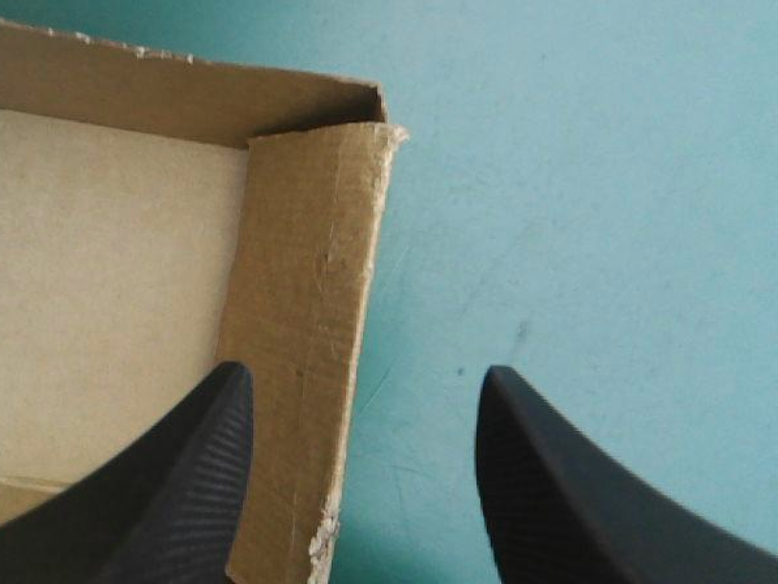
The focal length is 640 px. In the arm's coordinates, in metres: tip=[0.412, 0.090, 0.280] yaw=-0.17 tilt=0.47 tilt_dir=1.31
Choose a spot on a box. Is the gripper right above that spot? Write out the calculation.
Box: at (161, 214)
Going straight down, the gripper lands at: (339, 348)
Gap right in the picture ~ -0.089 m
Gap up in the picture ~ 0.063 m
Picture right, in the arm's axes = (cos(yaw), sin(yaw)) = (cos(-0.17), sin(-0.17)) = (0.986, -0.169)
Picture up, in the arm's axes = (-sin(yaw), cos(yaw)) = (0.169, 0.986)
Move = gap right * picture right + gap up * picture up = -0.089 * (0.986, -0.169) + 0.063 * (0.169, 0.986) = (-0.077, 0.077) m
Target = tip + move = (0.412, 0.090) + (-0.077, 0.077) = (0.335, 0.167) m
Distance to move = sqrt((-0.077)**2 + 0.077**2) = 0.109 m
Lined up (within 0.02 m)? 0.109 >= 0.02, so no
